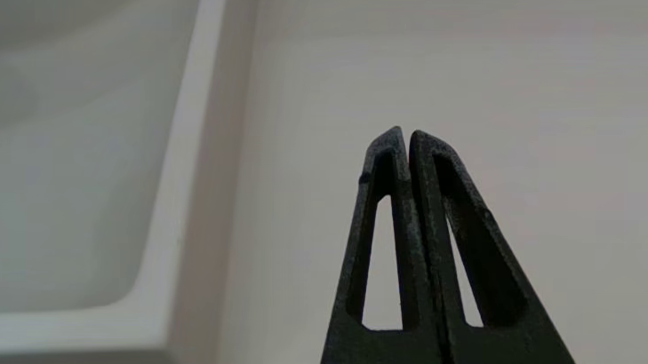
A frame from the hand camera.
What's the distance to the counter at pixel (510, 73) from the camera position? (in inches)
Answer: Close to 13.8 in.
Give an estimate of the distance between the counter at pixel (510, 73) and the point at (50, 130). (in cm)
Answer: Just about 31.8 cm.
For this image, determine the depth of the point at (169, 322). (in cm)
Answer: 21.4 cm from the camera.
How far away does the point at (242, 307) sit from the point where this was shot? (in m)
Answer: The camera is 0.273 m from the point at (242, 307).
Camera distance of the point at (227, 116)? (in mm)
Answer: Close to 312 mm.
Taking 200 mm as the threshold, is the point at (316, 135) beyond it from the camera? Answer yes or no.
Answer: Yes.
